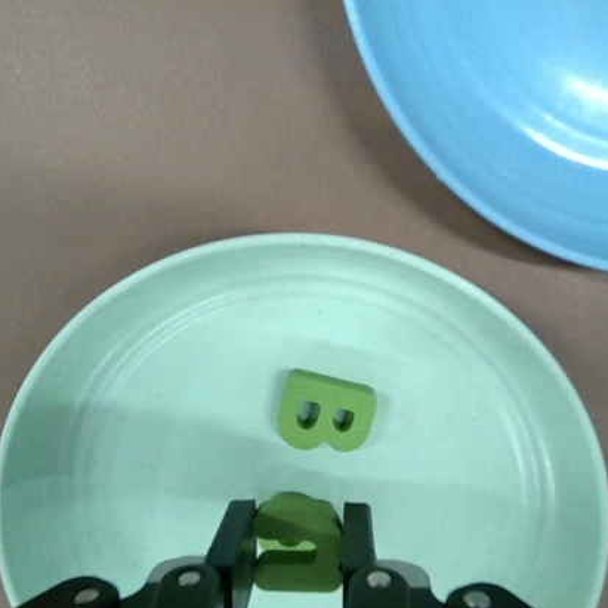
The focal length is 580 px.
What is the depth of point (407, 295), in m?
0.181
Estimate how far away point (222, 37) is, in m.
0.179
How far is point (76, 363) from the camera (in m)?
0.180
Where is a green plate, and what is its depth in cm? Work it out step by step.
Pixel: (141, 426)
Edges: (12, 411), (597, 443)
Size in pixels = sqrt((597 - 12)^2 + (443 - 411)^2) = 586 px
Actual size: about 18.2 cm
Depth = focal length * actual size / size in pixels = 580 * 18.2 / 586 = 18.0 cm
